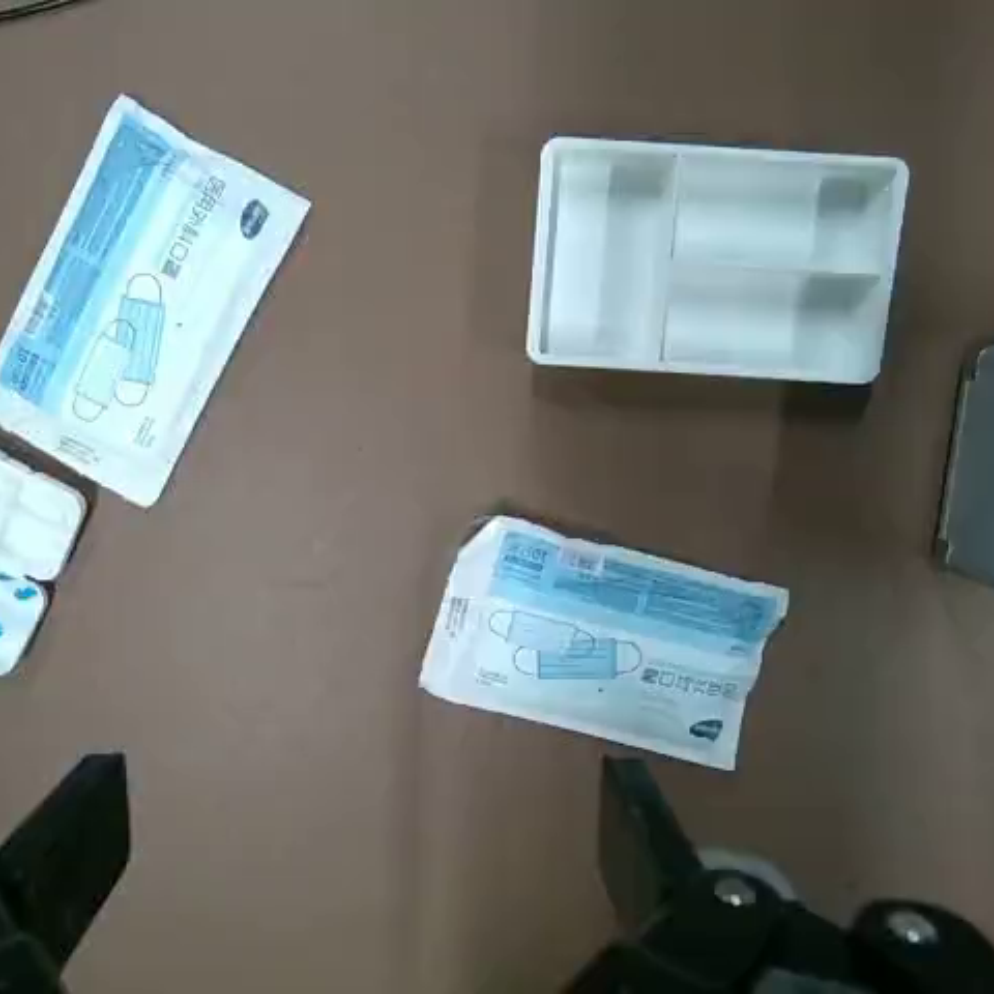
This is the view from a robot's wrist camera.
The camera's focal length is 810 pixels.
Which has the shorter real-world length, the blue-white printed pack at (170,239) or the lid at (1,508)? lid
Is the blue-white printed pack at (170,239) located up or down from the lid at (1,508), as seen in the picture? up
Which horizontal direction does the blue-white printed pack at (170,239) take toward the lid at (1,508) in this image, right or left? left
